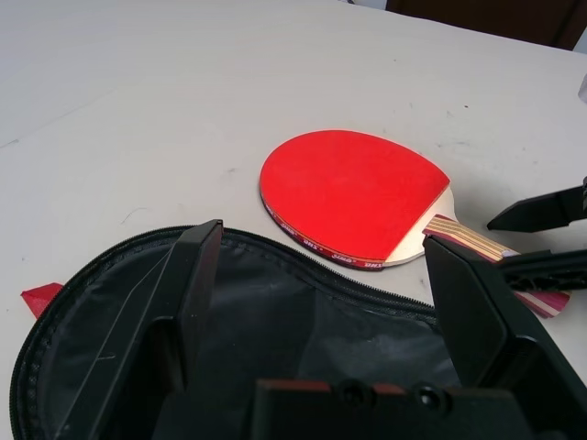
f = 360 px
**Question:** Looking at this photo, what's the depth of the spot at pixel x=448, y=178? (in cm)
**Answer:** 34.1 centimetres

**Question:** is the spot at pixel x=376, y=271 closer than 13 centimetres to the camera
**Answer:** No

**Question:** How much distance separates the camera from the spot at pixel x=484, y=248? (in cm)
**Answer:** 27.0 centimetres

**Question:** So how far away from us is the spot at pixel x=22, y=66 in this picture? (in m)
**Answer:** 0.456 metres

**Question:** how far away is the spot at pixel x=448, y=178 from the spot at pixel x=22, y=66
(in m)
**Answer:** 0.527 metres

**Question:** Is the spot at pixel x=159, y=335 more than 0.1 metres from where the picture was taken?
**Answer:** No

